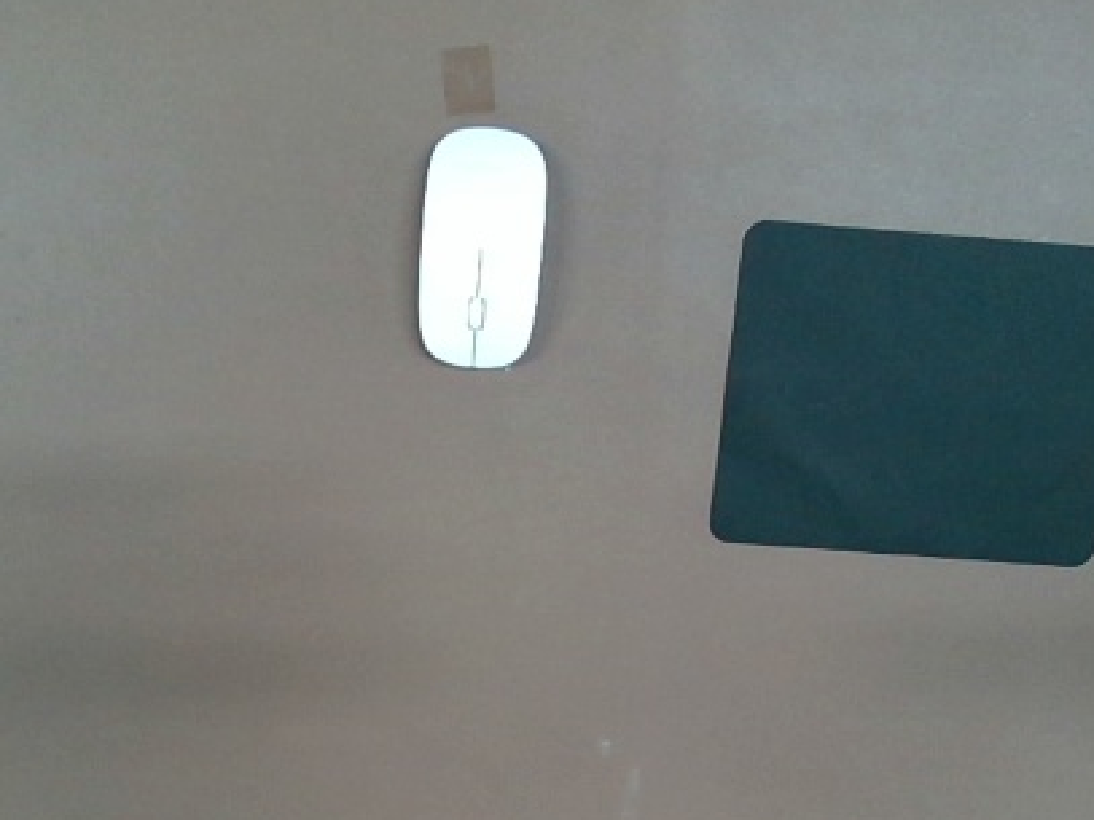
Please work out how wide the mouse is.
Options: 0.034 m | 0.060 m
0.060 m
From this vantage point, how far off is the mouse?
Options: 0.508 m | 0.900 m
0.508 m
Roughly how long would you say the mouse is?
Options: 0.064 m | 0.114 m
0.114 m
